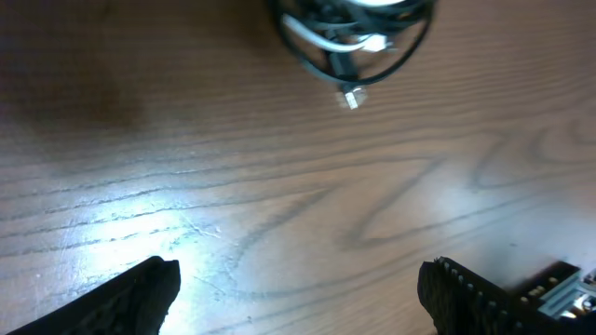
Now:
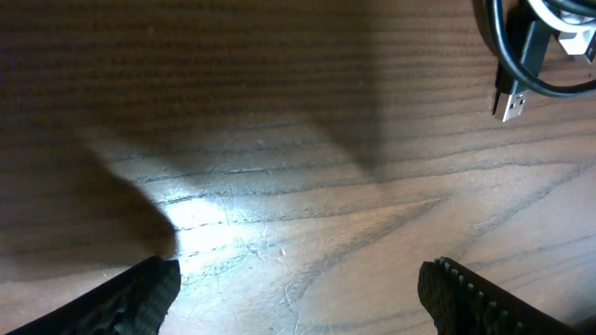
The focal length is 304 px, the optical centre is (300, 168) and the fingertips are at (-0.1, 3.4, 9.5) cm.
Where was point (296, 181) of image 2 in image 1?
[220, 178]
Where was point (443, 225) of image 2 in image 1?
[338, 209]
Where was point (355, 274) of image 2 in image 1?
[276, 248]
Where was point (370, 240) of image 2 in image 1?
[281, 220]
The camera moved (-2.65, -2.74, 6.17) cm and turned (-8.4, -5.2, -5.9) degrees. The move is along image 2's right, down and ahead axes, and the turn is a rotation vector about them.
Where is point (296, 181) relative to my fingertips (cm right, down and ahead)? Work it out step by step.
Match in image 1: (220, 178)
Lens distortion: small
Without the rotation = (220, 178) rotated by (8.4, 5.2, 5.9) degrees = (250, 127)
Disparity in y = 127 - 181 = -54 px
Pixels from centre = 127 - 168 = -41 px
Depth = (focal length * move down - pixels from centre * move ahead) / disparity = (304 * (-2.74) - (-41) * 6.17) / (-54) = (-832.96 - (-252.97)) / (-54) = -579.99 / (-54) = 10.7 cm
Right of the camera = (x - centre x) * depth / focal length = (296 - 300) * 10.7 / 304 = -0.1 cm
Down from the camera = (y - centre y) * depth / focal length = (181 - 168) * 10.7 / 304 = 0.5 cm
Offset = (right, down, depth) - fingertips = (-0.1, 0.5, 10.7) - (-0.1, 3.4, 9.5) = (0.0, -2.9, 1.2) cm
Between the fingers? no
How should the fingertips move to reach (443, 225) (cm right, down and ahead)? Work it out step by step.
Match in image 1: (338, 209)
Lens distortion: small
Without the rotation = (338, 209) rotated by (8.4, 5.2, 5.9) degrees = (364, 170)
Disparity in x = 364 - 443 = -79 px
Pixels from centre = 364 - 300 = 64 px
Depth = (focal length * move right - pixels from centre * move ahead) / disparity = (304 * (-2.65) - 64 * 6.17) / (-79) = (-805.6 - 394.88) / (-79) = -1200.48 / (-79) = 15.2 cm
Right of the camera = (x - centre x) * depth / focal length = (443 - 300) * 15.2 / 304 = 7.1 cm
Down from the camera = (y - centre y) * depth / focal length = (225 - 168) * 15.2 / 304 = 2.9 cm
Offset = (right, down, depth) - fingertips = (7.1, 2.9, 15.2) - (-0.1, 3.4, 9.5) = (7.2, -0.5, 5.7) cm
Between the fingers? no
